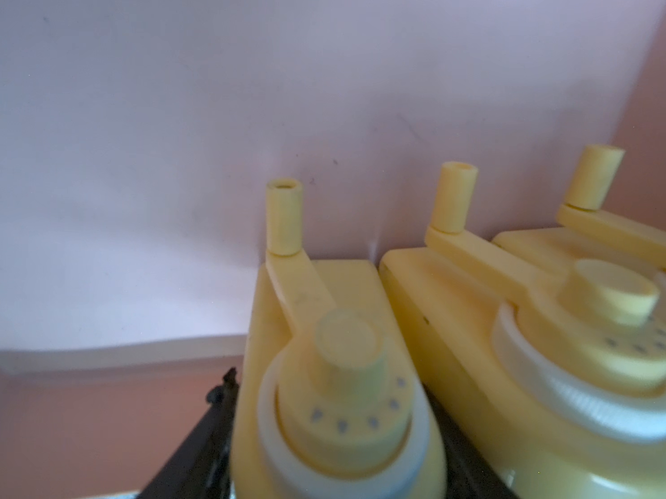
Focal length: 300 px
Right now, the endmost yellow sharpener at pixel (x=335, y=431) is 1.9 inches from the gripper tips.
